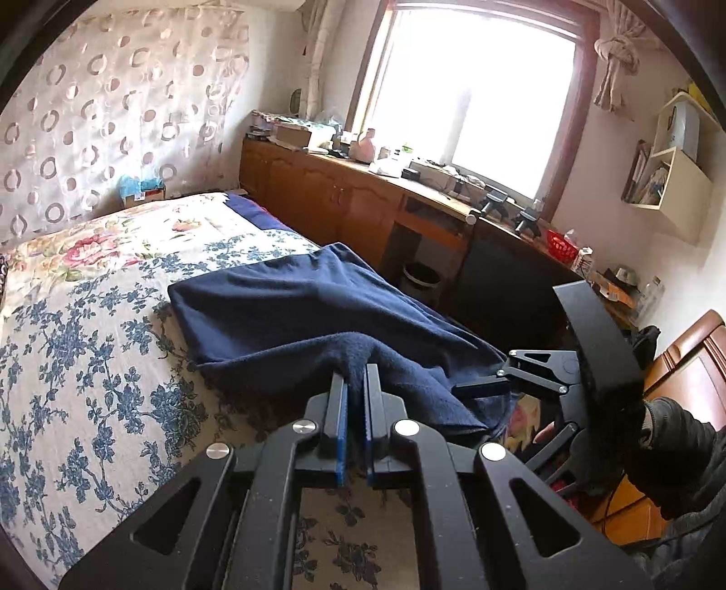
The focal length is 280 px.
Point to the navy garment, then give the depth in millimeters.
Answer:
(295, 309), 267 millimeters

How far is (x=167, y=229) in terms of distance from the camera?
0.918 metres

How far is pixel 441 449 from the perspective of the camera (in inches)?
2.57

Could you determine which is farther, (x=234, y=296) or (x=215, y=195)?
(x=215, y=195)

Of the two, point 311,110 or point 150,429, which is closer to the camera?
point 150,429

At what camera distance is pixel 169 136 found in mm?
1340

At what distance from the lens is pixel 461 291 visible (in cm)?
96.0

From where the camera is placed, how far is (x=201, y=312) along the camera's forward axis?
0.257m

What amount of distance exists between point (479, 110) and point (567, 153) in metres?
0.610

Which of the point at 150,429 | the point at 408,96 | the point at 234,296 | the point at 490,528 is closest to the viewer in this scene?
the point at 490,528

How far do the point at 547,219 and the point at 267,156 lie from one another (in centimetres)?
185.3

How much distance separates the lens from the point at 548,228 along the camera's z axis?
1171mm

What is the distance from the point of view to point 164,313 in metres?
0.262

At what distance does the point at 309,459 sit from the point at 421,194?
4.478ft

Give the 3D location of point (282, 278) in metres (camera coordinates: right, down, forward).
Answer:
(-0.081, -0.031, 0.304)

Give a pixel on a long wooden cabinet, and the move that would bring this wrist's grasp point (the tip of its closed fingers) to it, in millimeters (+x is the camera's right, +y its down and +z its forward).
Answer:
(326, 190), offset (-178, -725, 1433)

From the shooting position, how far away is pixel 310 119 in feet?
5.767

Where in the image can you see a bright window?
[467, 90]

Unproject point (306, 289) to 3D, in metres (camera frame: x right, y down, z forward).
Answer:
(-0.049, -0.017, 0.278)

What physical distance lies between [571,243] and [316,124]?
172.3 cm
